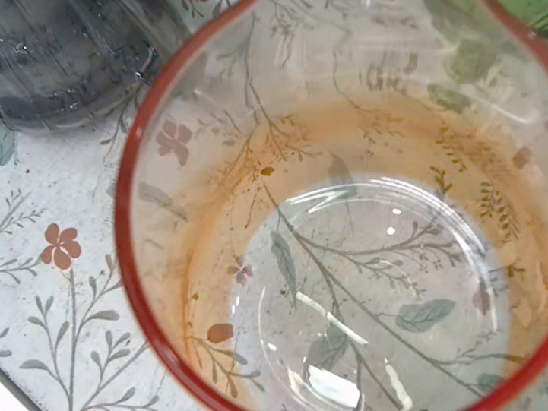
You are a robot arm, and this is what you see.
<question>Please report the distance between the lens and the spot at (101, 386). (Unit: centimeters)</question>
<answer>21.0 cm</answer>
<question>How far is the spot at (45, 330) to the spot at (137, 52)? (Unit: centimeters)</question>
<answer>11.5 cm</answer>
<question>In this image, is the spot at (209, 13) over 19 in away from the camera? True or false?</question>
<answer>false</answer>
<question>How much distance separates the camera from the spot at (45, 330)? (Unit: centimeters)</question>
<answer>21.9 cm</answer>
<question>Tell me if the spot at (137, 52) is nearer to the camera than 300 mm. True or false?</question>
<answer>true</answer>
